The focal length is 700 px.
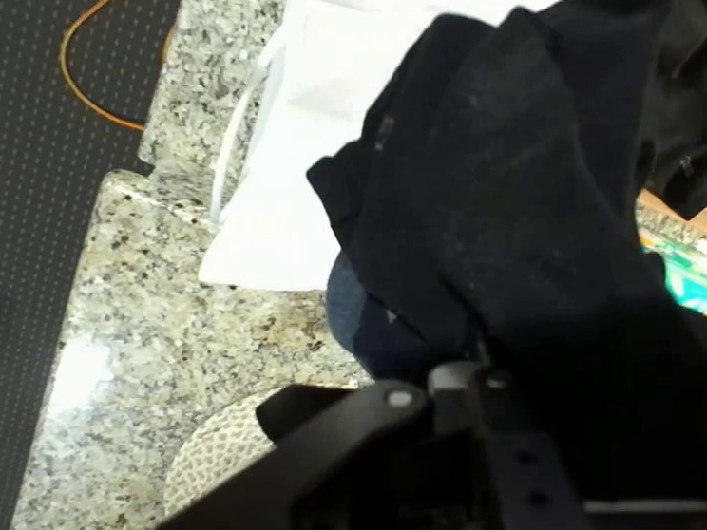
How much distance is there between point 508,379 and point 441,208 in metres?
0.04

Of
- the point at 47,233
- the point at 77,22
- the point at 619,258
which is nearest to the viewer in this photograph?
the point at 619,258

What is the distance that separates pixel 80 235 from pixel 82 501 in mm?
1026

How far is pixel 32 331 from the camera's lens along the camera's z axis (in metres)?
1.84

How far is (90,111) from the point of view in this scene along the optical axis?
1566 mm

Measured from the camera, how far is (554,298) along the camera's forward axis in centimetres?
12.5

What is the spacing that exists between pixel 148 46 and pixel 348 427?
60.06 inches

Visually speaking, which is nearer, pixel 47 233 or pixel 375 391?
pixel 375 391

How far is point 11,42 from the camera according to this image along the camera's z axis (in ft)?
4.94

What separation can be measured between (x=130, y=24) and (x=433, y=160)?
4.889ft

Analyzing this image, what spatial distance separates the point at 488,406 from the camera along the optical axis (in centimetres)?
11.7

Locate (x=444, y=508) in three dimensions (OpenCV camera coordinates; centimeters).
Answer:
(1.6, 4.4, 12.2)

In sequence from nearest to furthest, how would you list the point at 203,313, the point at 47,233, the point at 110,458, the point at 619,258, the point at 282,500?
the point at 282,500 < the point at 619,258 < the point at 203,313 < the point at 110,458 < the point at 47,233

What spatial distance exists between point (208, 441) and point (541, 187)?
2.189 feet

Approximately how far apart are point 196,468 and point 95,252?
0.27m

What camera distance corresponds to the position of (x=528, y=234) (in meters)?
0.13

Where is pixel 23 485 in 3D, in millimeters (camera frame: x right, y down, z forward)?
(-362, 244, 788)

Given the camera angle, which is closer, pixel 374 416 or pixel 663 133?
pixel 374 416

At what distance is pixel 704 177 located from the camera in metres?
0.68

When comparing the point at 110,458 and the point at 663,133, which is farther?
the point at 110,458

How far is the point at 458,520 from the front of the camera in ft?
0.34

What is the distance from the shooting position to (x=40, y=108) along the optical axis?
1567 mm

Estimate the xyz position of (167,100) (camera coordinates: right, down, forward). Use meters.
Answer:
(-0.177, -0.158, 0.690)
